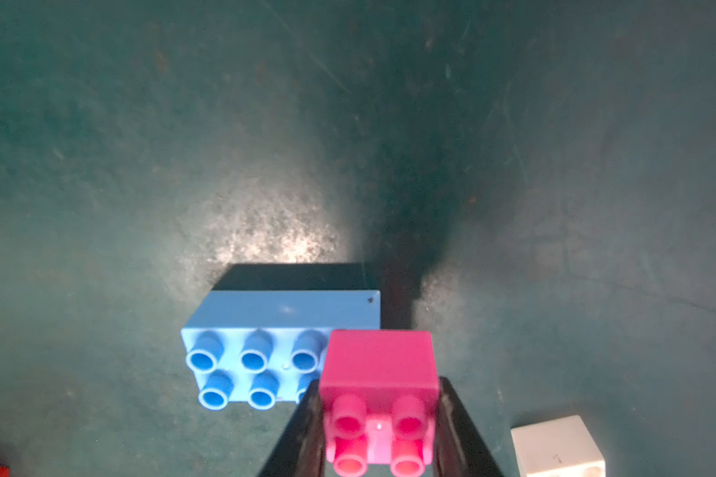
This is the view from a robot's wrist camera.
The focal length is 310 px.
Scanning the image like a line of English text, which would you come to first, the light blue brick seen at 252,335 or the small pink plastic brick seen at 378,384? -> The light blue brick.
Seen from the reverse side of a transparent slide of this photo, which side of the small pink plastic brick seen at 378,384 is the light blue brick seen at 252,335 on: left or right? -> Right.
